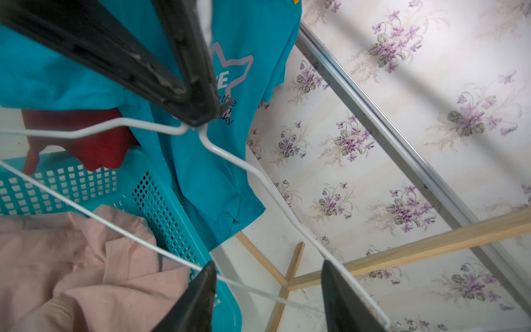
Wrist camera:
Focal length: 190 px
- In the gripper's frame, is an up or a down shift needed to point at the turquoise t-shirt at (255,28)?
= up
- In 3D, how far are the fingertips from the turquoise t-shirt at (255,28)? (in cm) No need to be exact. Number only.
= 34
